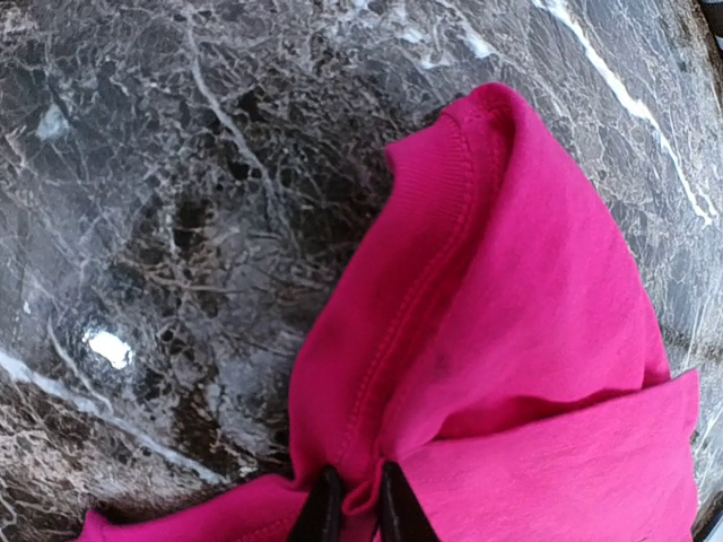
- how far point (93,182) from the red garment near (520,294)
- 9.5 centimeters.
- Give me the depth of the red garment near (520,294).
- 7.8 centimeters.
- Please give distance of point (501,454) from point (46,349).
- 12.5 centimeters.
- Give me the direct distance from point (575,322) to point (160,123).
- 10.6 centimeters.
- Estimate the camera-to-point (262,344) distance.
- 8.7 centimeters.
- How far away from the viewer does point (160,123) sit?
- 7.1 centimeters.
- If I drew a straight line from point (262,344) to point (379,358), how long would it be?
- 2.7 centimeters.
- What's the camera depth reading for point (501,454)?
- 9.9 centimeters.
